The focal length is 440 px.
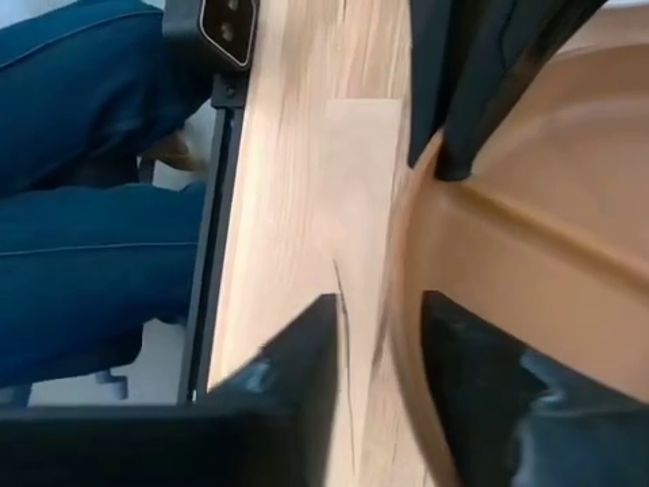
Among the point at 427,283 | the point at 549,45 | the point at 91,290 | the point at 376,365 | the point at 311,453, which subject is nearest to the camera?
the point at 311,453

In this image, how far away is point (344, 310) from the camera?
234mm

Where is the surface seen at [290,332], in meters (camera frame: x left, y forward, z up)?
(0.006, 0.083, -0.017)

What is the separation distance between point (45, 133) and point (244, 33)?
0.378 m

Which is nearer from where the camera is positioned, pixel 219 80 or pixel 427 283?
pixel 427 283

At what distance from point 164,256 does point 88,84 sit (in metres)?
0.214

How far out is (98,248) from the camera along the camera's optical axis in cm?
51.3

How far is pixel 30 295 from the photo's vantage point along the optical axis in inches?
19.46

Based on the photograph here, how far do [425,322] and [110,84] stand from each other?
1.736 ft

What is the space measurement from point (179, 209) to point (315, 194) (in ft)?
1.165

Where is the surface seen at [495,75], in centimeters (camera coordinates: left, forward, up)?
(-4.2, 10.7, 4.2)

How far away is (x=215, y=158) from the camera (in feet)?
0.887

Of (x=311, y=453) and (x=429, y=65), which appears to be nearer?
(x=311, y=453)

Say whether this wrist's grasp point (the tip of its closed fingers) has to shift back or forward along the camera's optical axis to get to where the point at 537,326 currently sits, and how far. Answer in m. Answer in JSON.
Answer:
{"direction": "forward", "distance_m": 0.031}

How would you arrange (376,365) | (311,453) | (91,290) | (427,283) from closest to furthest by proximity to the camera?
(311,453) → (427,283) → (376,365) → (91,290)

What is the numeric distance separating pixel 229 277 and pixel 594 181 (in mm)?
191

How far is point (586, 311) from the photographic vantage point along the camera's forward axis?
0.145 meters

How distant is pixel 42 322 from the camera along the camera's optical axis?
0.504 meters

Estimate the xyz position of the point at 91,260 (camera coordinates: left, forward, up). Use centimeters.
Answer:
(26.8, 50.9, -1.9)

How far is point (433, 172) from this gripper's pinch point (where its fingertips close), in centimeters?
4.6

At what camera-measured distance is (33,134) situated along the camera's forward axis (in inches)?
20.06

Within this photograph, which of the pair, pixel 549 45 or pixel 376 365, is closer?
pixel 549 45

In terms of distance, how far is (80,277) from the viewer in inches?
19.93

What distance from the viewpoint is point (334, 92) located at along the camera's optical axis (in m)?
0.248

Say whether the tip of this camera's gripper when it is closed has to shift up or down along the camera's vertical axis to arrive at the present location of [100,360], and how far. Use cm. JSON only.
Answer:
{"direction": "down", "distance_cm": 13.5}

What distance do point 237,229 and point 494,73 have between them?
0.600 ft

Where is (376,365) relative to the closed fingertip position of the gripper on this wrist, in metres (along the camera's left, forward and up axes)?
(-0.013, 0.116, -0.044)
